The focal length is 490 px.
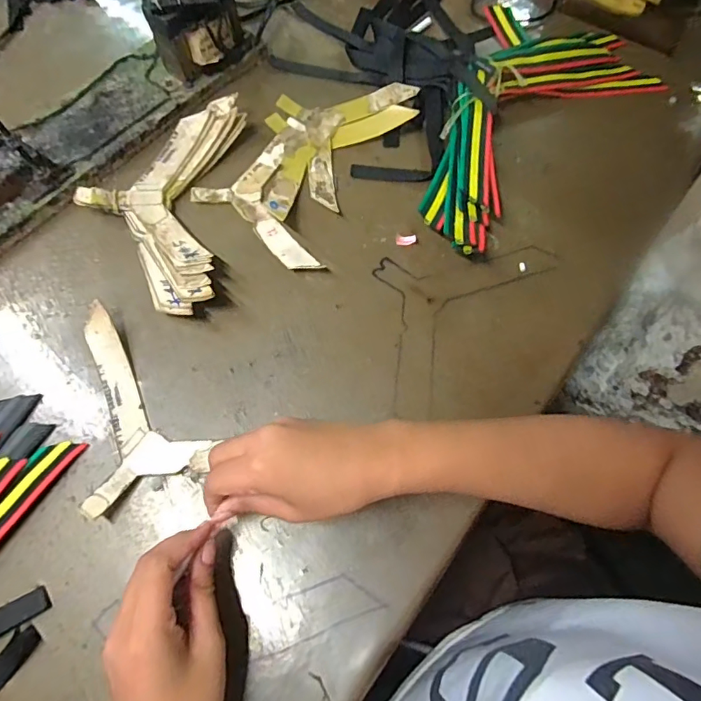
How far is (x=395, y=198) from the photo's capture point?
1.581ft

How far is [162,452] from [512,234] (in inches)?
14.50

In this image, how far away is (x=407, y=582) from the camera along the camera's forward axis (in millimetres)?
363

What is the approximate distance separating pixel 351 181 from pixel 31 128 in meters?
0.34

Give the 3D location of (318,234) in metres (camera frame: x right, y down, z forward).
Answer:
(-0.031, -0.115, 0.467)

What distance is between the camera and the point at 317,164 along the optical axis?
49.1cm

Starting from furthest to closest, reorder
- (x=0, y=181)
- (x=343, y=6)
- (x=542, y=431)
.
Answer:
(x=343, y=6) → (x=0, y=181) → (x=542, y=431)

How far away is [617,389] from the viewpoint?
502 mm

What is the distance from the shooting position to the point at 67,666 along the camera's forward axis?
35.2cm

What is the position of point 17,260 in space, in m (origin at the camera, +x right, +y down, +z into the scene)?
(-0.312, -0.086, 0.460)

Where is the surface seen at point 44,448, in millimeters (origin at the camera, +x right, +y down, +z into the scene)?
(-238, 73, 397)

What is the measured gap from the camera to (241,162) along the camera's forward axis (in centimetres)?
51.8

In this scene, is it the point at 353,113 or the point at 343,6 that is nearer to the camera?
the point at 353,113

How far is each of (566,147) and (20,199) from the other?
566mm

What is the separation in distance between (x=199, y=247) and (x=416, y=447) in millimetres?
269

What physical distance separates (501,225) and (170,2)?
1.272 feet

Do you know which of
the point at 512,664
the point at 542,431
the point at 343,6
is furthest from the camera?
the point at 343,6

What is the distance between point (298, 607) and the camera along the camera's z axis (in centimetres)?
36.1

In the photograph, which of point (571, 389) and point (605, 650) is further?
point (571, 389)

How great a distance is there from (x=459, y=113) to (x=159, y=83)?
1.096ft

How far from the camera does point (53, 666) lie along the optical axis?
1.154 feet

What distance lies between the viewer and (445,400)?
408 millimetres
